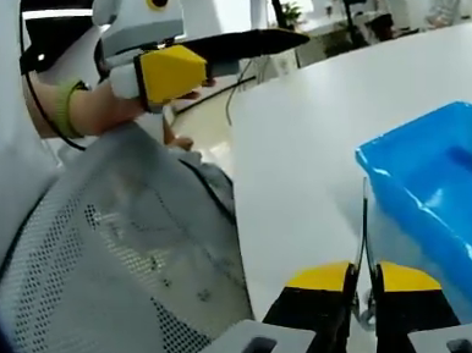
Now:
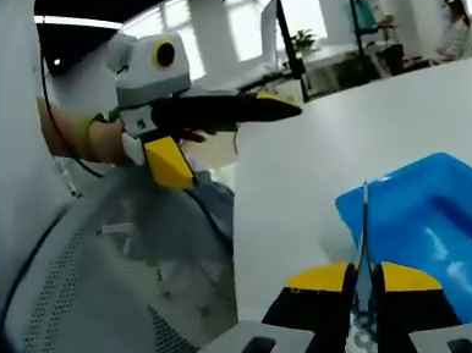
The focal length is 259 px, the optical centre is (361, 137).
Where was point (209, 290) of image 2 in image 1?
[212, 272]
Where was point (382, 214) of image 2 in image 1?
[401, 169]
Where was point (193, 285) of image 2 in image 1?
[192, 265]
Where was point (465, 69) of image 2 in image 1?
[460, 32]
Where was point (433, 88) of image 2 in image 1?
[431, 50]
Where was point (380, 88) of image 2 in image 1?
[374, 52]
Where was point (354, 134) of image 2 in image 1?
[354, 95]
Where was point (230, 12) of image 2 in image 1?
out of view
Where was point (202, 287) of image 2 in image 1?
[202, 267]
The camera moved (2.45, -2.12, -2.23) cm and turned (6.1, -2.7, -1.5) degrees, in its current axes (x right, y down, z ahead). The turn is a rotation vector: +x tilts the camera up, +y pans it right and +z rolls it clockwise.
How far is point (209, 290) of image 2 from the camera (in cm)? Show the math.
In image 1: (212, 272)
Lens distortion: too large to triangulate
Depth ~ 17.8 cm
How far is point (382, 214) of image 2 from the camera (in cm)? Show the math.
In image 1: (401, 169)
Lens distortion: small
Corrected for the turn = (401, 169) rotated by (-6.1, 2.7, 1.5) degrees = (413, 199)
Disparity in x = 413 - 382 = 31 px
Pixels from centre = 413 - 361 = 52 px
Depth = (focal length * move right - pixels from centre * move ahead) / disparity = (259 * 2.45 - 52 * (-2.23)) / 31 = (634.55 - (-115.96)) / 31 = 750.51 / 31 = 24.2 cm
